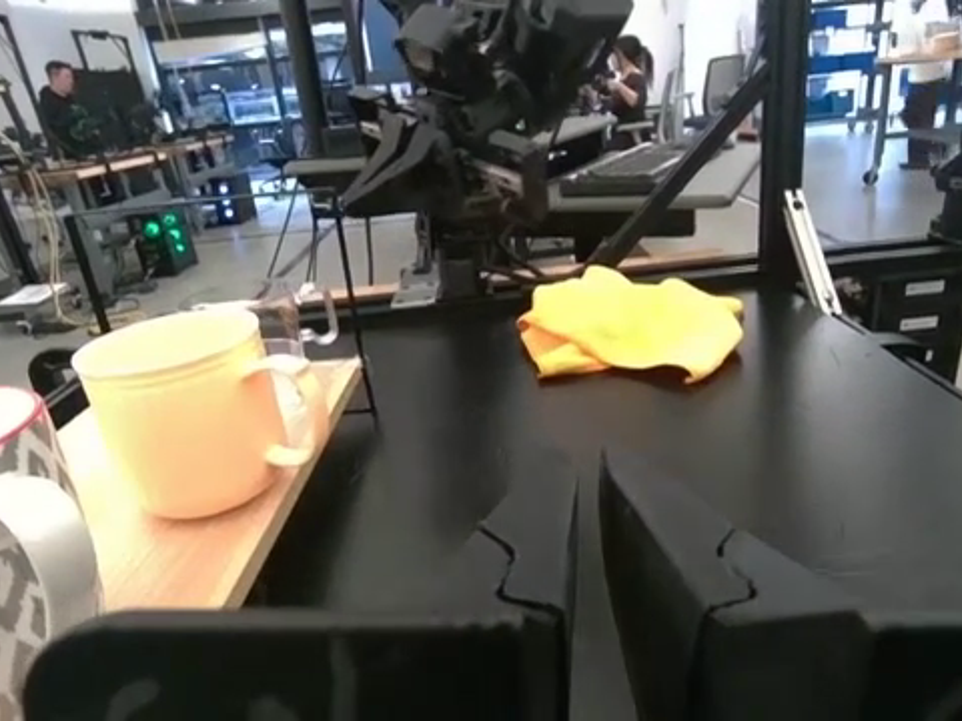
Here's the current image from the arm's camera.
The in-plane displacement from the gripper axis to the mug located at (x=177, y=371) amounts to 168 millimeters left and 45 millimeters down.
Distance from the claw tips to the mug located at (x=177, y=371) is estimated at 247 millimeters.
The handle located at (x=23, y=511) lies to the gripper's left.
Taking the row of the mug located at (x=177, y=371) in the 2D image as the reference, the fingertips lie below it.
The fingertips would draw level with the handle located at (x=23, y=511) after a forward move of 62 millimeters.
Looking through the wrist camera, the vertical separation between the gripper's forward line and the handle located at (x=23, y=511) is 47 millimeters down.
